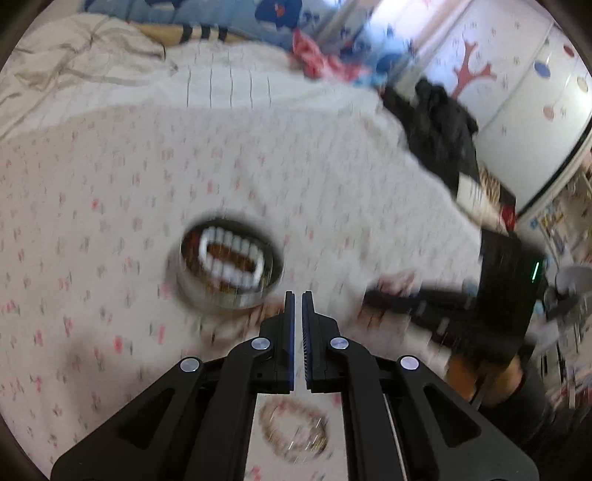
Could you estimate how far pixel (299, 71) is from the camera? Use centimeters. Around 73.7 centimeters
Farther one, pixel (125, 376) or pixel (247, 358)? Pixel (125, 376)
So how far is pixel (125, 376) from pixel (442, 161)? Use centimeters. Around 100.6 centimeters
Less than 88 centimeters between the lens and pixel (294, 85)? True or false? True
